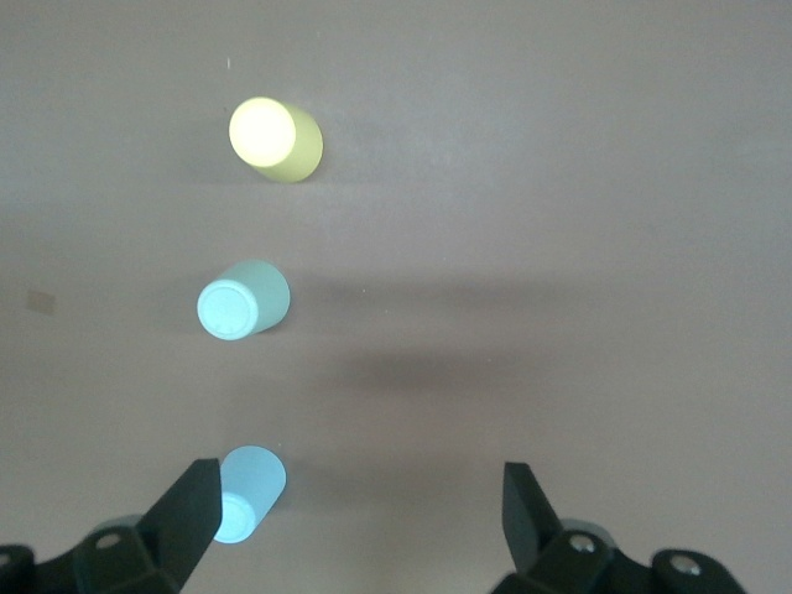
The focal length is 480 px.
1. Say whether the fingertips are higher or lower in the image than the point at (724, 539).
higher
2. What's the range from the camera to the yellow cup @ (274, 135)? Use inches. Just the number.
16
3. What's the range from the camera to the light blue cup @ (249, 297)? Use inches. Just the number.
17
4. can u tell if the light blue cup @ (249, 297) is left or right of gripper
left
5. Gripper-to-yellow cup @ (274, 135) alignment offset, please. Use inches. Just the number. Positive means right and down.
(-4, -7)
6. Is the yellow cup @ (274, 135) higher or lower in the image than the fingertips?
higher
